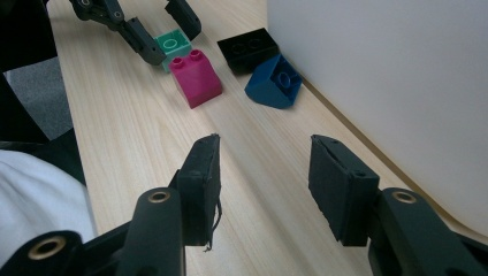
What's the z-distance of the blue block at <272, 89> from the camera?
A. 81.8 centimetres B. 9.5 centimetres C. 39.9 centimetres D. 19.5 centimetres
D
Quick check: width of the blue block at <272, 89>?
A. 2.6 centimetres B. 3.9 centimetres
B
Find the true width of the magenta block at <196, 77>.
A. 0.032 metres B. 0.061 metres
A
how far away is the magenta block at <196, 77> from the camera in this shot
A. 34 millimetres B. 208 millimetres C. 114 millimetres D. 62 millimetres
B
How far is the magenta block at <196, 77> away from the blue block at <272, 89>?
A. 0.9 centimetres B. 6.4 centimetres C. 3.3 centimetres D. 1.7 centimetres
B
